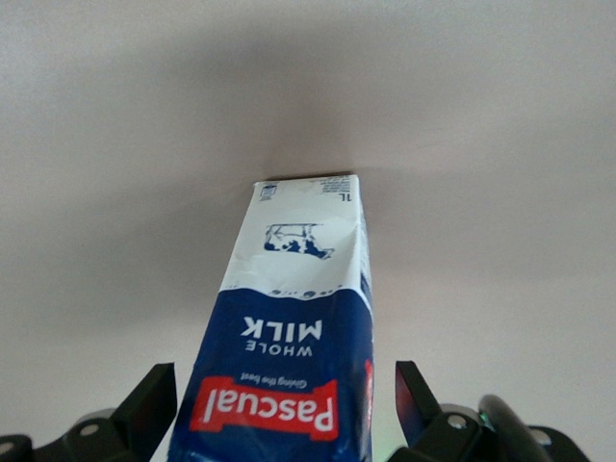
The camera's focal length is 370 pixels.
### Which is farther away in this picture, the spot at (75,413) or the carton at (289,319)?
The spot at (75,413), by depth.

### What is the direct line distance between the spot at (20,163) and the spot at (61,274)? Roughly is fine.
Looks like 11 cm.

### In this image, is the spot at (20,163) over 50 cm away from the camera? True or false?
False.

### Which would the camera see as farther away: the spot at (61,274) or the spot at (332,68)?
The spot at (61,274) is more distant.

### How much distance lies between the carton at (289,319) and the spot at (75,413), point to point? Roughly is fine.
roughly 45 cm

### How far from the spot at (332,68) is the spot at (20,86)? Roughly is fine.
~21 cm

